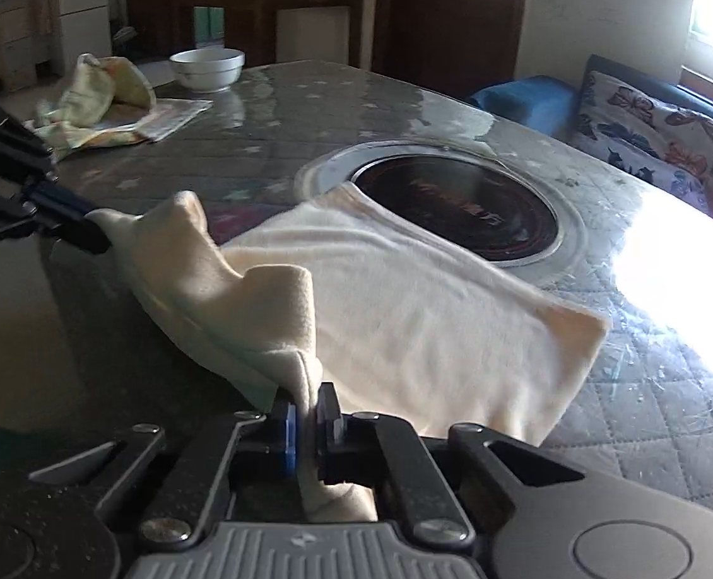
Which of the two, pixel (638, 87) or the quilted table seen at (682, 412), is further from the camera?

pixel (638, 87)

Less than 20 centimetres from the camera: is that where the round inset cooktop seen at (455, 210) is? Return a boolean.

false

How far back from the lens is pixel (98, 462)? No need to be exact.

approximately 7 centimetres

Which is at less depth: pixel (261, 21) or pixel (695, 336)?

pixel (695, 336)

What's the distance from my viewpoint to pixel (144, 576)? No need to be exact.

approximately 5 centimetres

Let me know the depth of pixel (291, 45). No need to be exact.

approximately 273 centimetres

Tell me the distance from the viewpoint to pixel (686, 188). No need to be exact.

approximately 141 centimetres

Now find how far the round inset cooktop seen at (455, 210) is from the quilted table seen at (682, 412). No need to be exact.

approximately 30 centimetres

